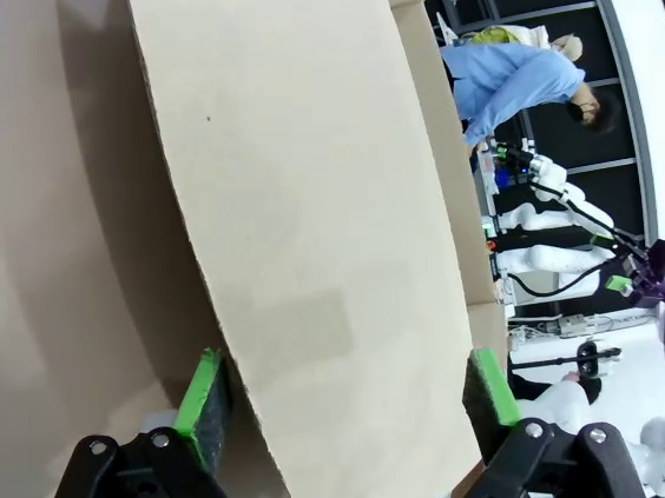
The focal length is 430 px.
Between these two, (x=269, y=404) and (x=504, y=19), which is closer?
(x=269, y=404)

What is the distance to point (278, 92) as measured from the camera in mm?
141

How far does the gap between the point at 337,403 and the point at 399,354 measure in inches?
1.42

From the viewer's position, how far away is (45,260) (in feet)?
0.390

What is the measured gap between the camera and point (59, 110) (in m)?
0.128

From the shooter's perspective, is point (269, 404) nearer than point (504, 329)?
Yes

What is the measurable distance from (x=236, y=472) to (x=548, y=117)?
4.638m

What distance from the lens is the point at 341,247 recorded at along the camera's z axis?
15.7cm

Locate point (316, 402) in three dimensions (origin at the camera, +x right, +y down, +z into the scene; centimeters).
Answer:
(-0.6, 5.6, 14.9)

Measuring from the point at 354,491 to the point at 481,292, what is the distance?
1.134 ft

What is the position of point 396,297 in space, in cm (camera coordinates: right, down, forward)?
(2.7, 2.0, 17.5)

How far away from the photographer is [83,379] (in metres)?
0.124

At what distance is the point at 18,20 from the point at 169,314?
0.438 feet

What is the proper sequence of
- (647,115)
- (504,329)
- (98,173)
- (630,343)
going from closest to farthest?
(98,173)
(504,329)
(647,115)
(630,343)

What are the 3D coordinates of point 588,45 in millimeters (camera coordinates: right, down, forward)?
(2678, -2115, 3530)

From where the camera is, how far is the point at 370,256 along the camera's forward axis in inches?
6.52

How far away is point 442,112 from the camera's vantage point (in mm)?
424

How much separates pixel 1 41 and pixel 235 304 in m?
0.126

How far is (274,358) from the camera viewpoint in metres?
0.138

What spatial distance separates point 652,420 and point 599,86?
13.299 feet

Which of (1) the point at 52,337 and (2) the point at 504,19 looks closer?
(1) the point at 52,337

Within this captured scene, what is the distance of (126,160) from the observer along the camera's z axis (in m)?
0.157

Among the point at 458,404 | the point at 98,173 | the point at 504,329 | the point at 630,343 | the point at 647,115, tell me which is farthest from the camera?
the point at 630,343
